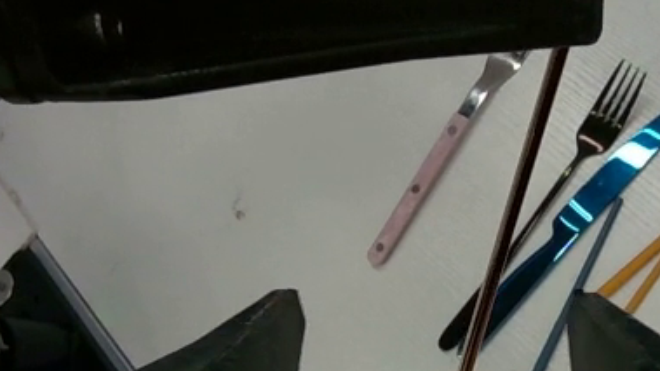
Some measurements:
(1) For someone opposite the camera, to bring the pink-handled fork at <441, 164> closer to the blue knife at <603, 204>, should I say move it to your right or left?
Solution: left
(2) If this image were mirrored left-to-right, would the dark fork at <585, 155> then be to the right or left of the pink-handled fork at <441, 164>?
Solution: left
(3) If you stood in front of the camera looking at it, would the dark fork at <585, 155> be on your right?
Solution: no
